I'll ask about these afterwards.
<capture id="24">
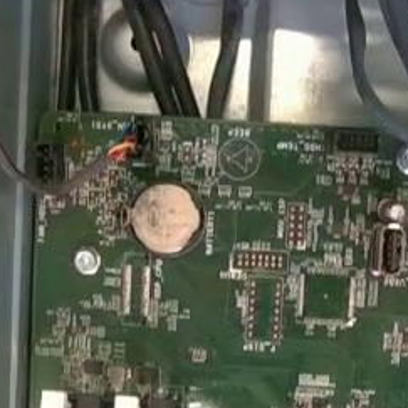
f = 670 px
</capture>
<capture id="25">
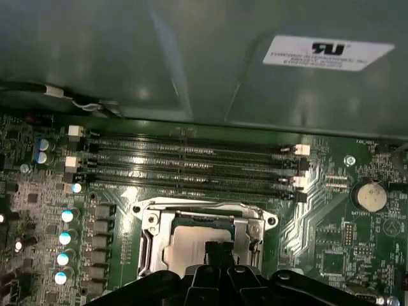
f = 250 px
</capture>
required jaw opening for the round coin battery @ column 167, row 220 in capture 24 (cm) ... 2.1
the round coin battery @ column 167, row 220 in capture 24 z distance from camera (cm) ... 19.3
